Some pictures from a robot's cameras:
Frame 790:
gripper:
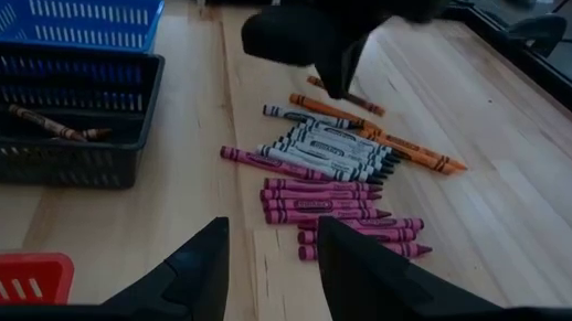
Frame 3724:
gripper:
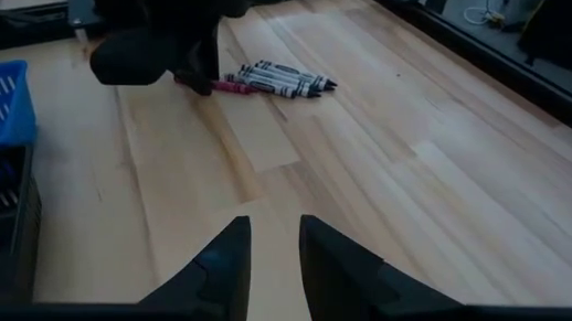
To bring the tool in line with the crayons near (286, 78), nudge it right.
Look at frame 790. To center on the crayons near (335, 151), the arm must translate right.
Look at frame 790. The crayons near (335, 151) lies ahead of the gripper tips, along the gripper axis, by 186 millimetres.
